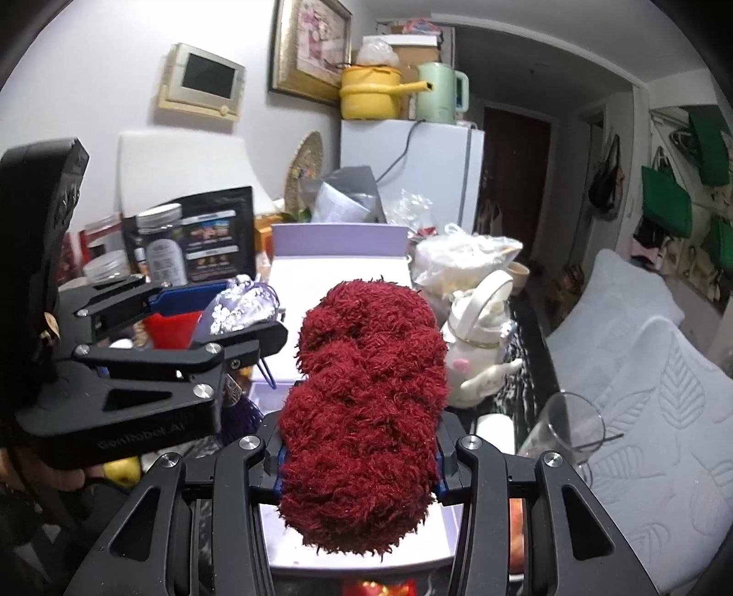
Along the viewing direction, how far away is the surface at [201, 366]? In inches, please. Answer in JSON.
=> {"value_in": 3.8}
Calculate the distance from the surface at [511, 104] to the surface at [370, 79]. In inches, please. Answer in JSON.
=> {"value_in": 123.3}
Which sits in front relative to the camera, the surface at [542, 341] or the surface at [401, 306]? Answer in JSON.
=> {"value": "surface at [401, 306]"}
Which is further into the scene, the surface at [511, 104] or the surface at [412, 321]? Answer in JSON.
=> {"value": "surface at [511, 104]"}
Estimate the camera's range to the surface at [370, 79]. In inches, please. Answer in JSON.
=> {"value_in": 27.7}
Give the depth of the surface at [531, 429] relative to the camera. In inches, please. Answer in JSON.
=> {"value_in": 13.2}
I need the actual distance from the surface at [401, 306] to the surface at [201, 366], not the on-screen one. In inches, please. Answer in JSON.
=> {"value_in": 3.2}
